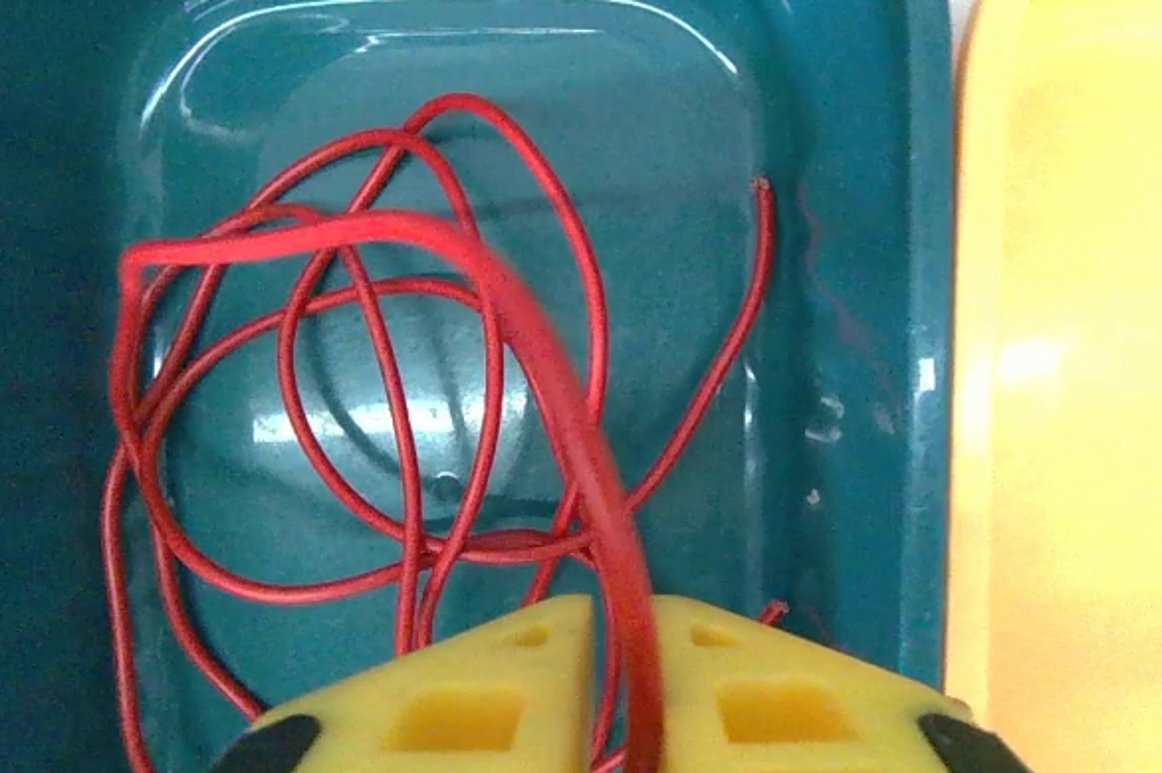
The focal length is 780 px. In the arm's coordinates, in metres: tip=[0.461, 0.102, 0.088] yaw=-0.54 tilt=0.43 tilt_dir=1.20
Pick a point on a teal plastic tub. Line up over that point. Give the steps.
Teal plastic tub: pixel (697, 24)
Spot straight below the gripper: (642, 506)
Error right in the picture ~ 0.011 m
Error up in the picture ~ 0.097 m
Picture right, in the arm's axes = (cos(yaw), sin(yaw)) = (cos(-0.54), sin(-0.54)) = (0.858, -0.514)
Picture up, in the arm's axes = (-sin(yaw), cos(yaw)) = (0.514, 0.858)
Move = error right * picture right + error up * picture up = 0.011 * (0.858, -0.514) + 0.097 * (0.514, 0.858) = (0.059, 0.078) m
Goal = tip + move = (0.461, 0.102) + (0.059, 0.078) = (0.520, 0.180) m
Length of the move = sqrt(0.059**2 + 0.078**2) = 0.098 m
Lined up already (within 0.02 m)? 0.098 >= 0.02, so no
